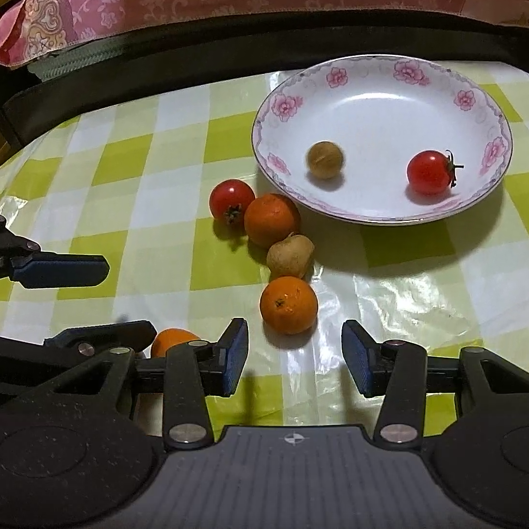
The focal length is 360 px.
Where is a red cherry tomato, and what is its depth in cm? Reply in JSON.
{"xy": [429, 173], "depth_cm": 20.9}
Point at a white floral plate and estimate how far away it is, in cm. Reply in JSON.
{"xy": [391, 68], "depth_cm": 28.3}
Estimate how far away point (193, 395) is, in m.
0.070
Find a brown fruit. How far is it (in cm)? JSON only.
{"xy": [290, 256], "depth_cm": 19.8}
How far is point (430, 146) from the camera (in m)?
0.250
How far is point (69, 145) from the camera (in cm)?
33.0
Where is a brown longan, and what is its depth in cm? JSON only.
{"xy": [324, 160], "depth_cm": 23.0}
